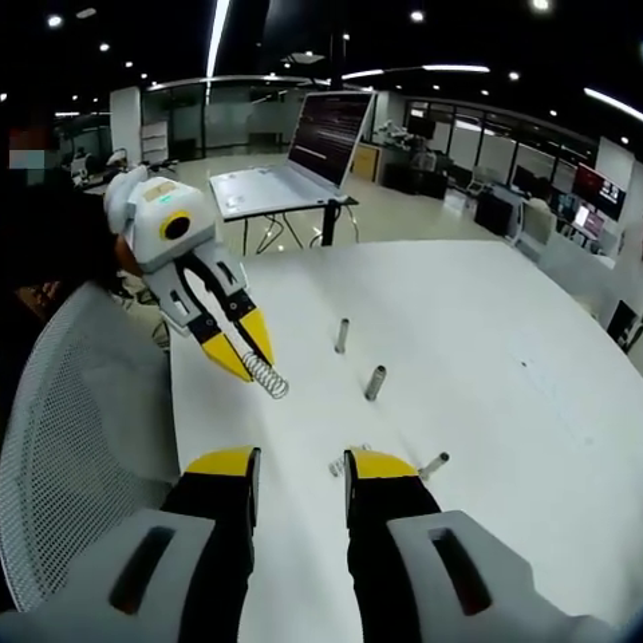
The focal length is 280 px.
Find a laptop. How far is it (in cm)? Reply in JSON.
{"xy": [310, 177], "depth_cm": 62.8}
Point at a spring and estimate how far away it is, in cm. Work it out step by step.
Pixel: (260, 369)
Opposite edges: (245, 355), (285, 395)
Apparent size = sqrt((285 - 245)**2 + (395 - 355)**2) = 57 px
Physical size ~ 4.6 cm
Distance from the camera = focal length * physical size / apparent size = 280 * 4.6 / 57 = 22.6 cm
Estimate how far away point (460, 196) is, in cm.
444.7
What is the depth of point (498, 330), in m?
0.481
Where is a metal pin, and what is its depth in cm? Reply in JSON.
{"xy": [379, 375], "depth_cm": 32.3}
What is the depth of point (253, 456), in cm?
10.0
